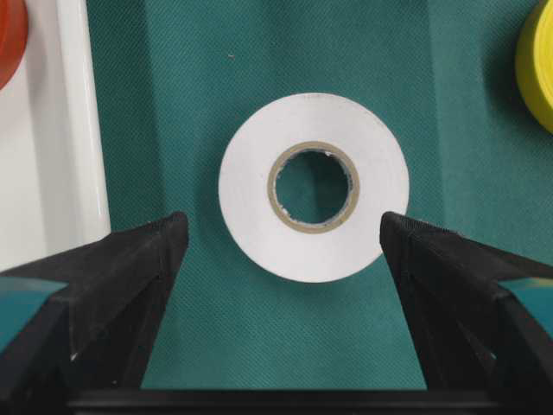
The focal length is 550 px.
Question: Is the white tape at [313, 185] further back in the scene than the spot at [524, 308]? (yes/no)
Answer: Yes

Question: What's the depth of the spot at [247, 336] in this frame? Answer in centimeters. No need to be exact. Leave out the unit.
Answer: 24

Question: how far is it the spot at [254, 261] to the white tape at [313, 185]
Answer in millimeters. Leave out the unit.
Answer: 42

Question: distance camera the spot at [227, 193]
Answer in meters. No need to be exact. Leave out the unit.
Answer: 0.22

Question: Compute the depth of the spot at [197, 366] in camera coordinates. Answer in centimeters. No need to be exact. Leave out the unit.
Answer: 24

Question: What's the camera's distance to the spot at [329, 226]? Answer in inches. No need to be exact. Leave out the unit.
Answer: 9

